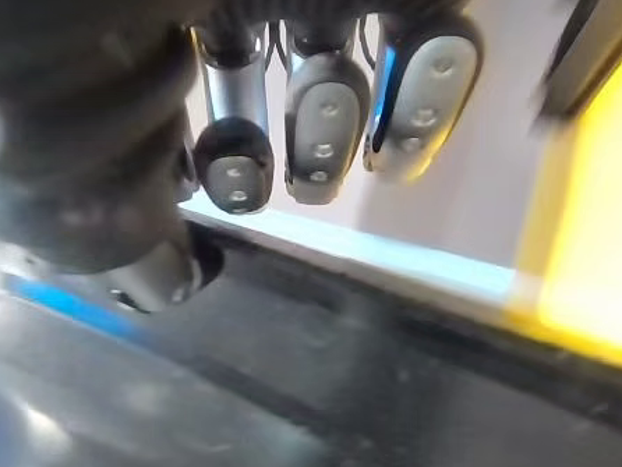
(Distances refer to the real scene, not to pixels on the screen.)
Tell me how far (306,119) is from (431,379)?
0.15 m

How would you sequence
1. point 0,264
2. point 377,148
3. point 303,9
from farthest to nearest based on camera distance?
point 0,264 → point 377,148 → point 303,9

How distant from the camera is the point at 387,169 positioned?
12.8 centimetres

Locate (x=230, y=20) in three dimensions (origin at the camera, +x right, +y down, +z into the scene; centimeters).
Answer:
(-1.6, -4.3, 8.2)

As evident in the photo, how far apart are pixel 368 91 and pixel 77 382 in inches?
8.93

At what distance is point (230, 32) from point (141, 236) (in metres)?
0.05

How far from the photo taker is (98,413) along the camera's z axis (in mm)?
234

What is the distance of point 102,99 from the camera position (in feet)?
0.19

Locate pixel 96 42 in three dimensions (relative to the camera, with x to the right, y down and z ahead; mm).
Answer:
(-28, -25, 53)

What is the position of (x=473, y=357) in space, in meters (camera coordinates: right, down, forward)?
(0.073, 0.056, 0.197)

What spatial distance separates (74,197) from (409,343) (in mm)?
174

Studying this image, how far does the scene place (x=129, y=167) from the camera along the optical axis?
0.07m

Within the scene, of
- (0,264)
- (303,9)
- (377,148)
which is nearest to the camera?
(303,9)

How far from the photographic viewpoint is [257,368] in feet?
0.73

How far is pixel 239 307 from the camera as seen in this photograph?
8.29 inches

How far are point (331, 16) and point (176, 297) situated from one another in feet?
0.28

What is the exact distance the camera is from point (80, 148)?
6.3 centimetres

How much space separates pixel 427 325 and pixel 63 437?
0.712 feet

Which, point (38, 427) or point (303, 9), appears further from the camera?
point (38, 427)

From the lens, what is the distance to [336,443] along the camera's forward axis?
0.706 feet

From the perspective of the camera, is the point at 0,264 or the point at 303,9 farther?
the point at 0,264

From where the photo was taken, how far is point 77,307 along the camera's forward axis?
0.19 metres

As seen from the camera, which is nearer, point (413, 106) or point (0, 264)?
point (413, 106)
